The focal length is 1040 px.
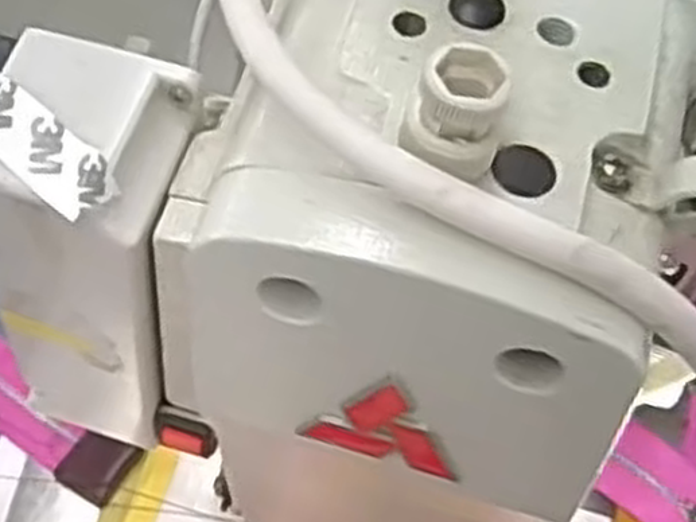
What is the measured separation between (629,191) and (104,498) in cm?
28.4

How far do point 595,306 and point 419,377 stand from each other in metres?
0.044

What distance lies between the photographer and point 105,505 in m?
0.425

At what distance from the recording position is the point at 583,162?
0.217 metres

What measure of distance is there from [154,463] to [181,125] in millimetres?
234

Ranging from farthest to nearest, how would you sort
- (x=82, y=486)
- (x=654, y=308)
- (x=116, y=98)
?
(x=82, y=486) → (x=116, y=98) → (x=654, y=308)

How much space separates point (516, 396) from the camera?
21.9cm

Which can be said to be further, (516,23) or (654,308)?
(516,23)

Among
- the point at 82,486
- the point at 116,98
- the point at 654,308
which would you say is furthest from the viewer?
the point at 82,486

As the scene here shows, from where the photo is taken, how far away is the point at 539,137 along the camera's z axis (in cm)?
21.9

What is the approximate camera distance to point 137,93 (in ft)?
0.758

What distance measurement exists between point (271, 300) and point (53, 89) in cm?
6.8

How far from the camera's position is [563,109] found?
223 millimetres

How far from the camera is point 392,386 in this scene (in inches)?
8.97

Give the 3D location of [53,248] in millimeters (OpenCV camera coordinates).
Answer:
(-66, -3, 229)

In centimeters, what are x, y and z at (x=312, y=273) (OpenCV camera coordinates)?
(-0.7, 0.3, 21.0)

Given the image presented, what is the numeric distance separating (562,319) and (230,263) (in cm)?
6.6

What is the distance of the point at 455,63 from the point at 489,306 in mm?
47

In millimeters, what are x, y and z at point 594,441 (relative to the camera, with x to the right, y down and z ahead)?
(52, 38, 226)

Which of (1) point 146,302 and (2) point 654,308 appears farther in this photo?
(1) point 146,302

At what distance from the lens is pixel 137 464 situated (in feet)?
1.426

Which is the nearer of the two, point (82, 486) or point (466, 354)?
point (466, 354)

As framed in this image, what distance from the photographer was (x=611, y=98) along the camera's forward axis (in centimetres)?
22.7
